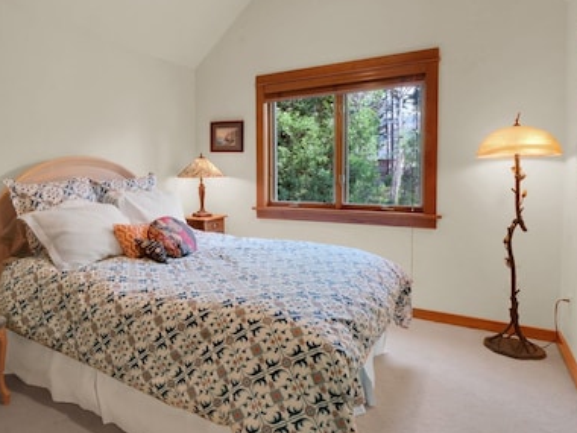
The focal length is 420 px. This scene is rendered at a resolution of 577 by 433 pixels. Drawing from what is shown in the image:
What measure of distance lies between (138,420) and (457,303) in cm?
270

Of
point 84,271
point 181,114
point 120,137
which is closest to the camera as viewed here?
point 84,271

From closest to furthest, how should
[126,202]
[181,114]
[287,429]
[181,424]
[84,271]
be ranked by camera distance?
[287,429] → [181,424] → [84,271] → [126,202] → [181,114]

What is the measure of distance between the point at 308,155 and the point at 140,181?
1708mm

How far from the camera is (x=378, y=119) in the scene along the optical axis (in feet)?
12.8

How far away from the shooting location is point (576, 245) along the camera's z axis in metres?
2.92

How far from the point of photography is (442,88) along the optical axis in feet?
11.7

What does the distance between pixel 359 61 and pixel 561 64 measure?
1392 mm

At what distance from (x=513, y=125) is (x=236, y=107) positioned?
96.0 inches

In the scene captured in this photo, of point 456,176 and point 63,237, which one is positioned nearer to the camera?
point 63,237

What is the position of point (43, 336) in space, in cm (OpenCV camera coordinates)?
(-133, 65, 211)

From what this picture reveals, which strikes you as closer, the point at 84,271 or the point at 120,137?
the point at 84,271

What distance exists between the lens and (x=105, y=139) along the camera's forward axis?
11.1 feet

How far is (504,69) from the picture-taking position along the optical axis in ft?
11.1

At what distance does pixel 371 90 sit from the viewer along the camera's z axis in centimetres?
384

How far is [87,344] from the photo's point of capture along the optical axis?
1952 millimetres

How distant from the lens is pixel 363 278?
2310 millimetres

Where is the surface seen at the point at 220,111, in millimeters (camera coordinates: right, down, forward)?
(-749, -1145, 4415)

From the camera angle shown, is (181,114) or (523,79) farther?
(181,114)

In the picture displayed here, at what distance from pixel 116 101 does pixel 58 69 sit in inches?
24.9

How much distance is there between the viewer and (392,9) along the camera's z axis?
11.9 ft

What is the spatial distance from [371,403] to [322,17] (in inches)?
125

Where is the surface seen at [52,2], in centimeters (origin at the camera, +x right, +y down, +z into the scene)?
(-174, -158, 271)
